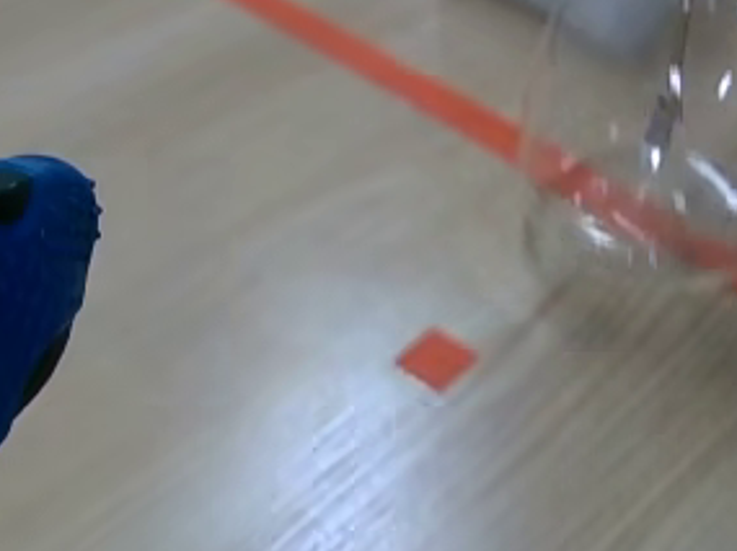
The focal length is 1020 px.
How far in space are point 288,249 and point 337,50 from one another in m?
0.128

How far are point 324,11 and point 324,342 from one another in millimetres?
205

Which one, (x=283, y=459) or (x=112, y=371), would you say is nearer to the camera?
(x=283, y=459)

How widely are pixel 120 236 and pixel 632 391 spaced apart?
0.181 metres

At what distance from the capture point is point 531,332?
32.0 centimetres

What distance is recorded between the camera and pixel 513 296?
0.332 meters

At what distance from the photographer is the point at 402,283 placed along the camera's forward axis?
1.111 ft

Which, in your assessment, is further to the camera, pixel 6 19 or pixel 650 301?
pixel 6 19

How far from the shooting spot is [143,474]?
11.31 inches

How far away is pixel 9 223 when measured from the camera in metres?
0.096

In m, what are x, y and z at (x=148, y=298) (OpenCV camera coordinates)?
(-0.072, 0.007, 0.337)

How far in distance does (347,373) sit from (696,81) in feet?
0.441

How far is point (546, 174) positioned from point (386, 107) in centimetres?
10.7

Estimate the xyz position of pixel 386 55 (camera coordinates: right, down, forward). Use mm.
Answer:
(8, -96, 438)

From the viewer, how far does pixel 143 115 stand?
1.345ft

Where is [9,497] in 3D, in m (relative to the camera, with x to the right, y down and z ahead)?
(-0.098, 0.060, 0.283)

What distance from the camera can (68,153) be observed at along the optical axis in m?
0.394

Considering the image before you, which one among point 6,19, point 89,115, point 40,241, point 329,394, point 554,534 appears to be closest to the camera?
point 40,241

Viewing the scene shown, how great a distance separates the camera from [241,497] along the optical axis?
0.281 m

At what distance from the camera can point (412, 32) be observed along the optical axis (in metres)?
0.452

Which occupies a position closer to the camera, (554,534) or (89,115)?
(554,534)

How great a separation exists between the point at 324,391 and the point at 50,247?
20.7 centimetres

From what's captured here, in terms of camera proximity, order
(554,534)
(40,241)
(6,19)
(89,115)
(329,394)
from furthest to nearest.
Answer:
1. (6,19)
2. (89,115)
3. (329,394)
4. (554,534)
5. (40,241)
